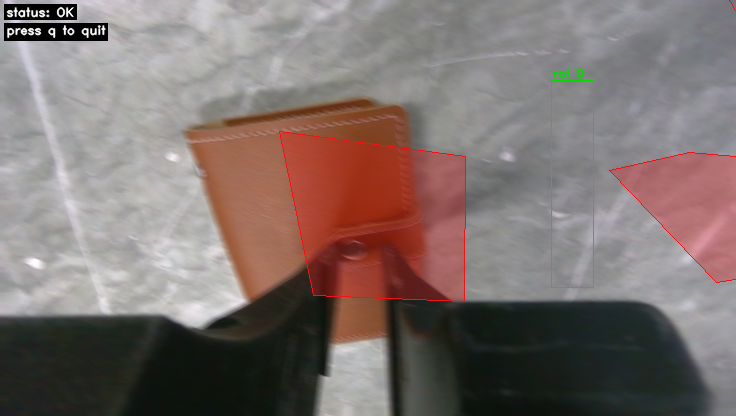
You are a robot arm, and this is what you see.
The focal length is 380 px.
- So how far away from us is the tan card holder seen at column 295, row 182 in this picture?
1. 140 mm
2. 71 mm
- 1
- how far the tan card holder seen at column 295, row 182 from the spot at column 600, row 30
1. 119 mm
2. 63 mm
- 1
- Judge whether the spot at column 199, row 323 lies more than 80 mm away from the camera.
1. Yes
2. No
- 1
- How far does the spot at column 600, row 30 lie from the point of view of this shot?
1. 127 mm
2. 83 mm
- 1
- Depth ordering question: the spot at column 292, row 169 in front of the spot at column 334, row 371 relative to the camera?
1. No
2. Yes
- 2
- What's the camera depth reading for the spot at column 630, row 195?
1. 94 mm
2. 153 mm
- 2
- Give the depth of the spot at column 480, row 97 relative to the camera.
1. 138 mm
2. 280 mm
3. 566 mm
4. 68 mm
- 1
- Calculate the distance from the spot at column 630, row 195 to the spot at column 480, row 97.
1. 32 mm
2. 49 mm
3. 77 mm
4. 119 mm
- 3
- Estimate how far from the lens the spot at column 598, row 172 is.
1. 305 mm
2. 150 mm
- 2
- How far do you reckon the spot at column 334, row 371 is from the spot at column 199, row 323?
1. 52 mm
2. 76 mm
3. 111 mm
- 2
